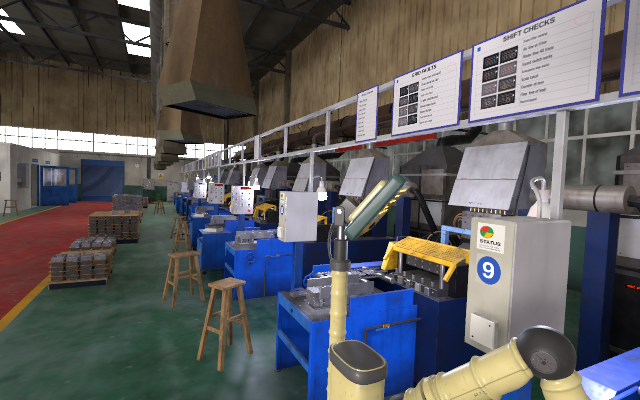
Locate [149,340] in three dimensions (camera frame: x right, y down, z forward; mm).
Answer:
(-1739, 1433, 3405)

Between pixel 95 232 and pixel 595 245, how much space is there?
929.9cm

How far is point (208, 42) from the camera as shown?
67.31 inches

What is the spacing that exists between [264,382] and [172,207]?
60.237ft

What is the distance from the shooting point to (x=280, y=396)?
8.496 ft

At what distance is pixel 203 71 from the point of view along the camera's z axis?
1685 millimetres

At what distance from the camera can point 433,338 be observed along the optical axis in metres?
2.56

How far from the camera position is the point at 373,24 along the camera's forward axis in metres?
11.01

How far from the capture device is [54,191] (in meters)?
17.49

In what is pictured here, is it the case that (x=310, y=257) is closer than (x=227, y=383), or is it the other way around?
(x=227, y=383)

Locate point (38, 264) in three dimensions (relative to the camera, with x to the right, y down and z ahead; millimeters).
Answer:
(-5148, 1180, 6105)

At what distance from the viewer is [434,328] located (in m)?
2.56

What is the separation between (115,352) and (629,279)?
4.96 meters

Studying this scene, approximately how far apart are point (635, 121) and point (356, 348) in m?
6.42

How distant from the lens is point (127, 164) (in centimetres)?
2250.5

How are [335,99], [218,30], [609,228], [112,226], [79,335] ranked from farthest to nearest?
[335,99], [112,226], [79,335], [609,228], [218,30]

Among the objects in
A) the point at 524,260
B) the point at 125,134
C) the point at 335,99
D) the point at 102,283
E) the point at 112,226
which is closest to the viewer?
the point at 524,260

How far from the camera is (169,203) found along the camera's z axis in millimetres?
22240

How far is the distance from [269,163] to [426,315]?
13.55 metres

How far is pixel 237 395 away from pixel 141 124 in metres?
24.14

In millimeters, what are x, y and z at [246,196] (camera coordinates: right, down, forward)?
(-1176, -56, 5341)

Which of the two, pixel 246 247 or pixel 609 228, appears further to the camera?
pixel 246 247

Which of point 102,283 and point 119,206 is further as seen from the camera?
point 119,206
